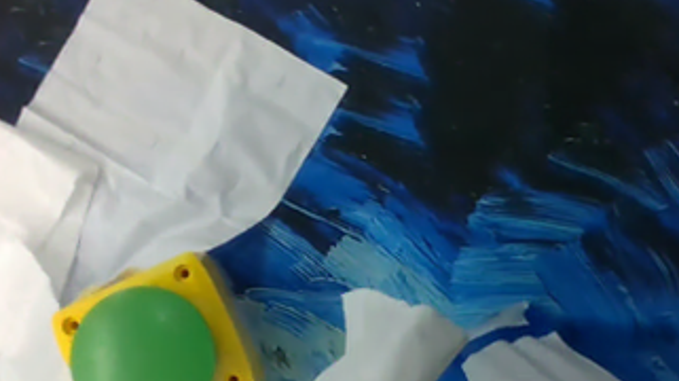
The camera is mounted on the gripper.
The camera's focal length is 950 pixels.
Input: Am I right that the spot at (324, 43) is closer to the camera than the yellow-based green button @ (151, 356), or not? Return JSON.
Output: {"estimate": false}
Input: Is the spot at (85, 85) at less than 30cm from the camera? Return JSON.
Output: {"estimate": false}
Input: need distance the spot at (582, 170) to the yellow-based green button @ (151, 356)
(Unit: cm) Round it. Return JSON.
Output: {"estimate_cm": 23}
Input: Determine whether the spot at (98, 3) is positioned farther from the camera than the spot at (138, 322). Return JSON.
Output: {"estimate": true}
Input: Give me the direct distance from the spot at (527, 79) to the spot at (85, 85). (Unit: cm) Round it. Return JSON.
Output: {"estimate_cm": 23}
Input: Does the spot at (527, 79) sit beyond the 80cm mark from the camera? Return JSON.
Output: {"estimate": false}
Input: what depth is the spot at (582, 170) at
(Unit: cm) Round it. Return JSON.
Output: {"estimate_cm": 48}
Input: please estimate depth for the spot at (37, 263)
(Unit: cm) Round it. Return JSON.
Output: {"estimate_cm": 47}
